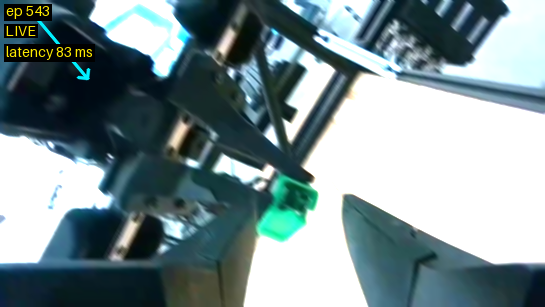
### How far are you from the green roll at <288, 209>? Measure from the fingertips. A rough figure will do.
Approx. 2 centimetres

